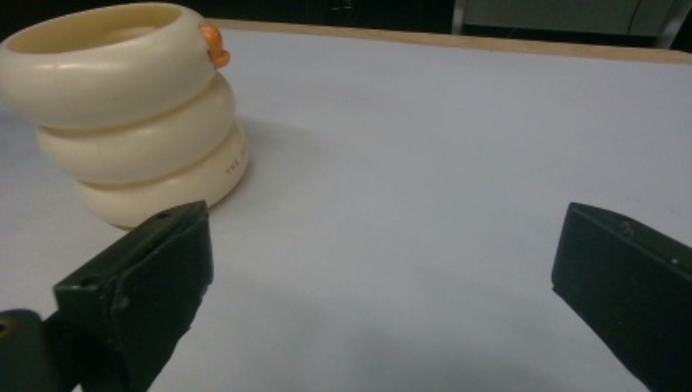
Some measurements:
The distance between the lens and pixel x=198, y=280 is 8 centimeters.
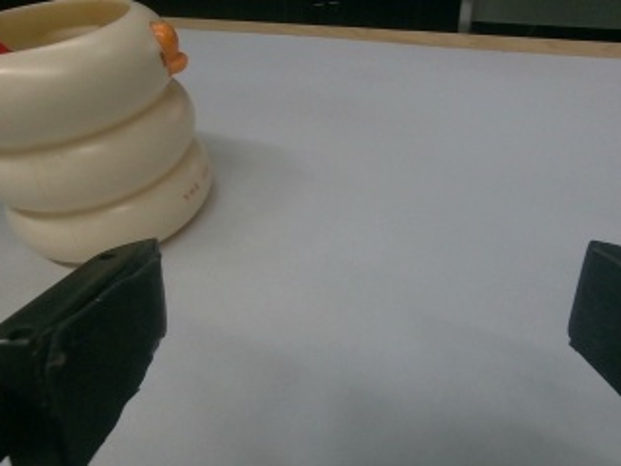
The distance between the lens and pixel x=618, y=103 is 27 centimeters.
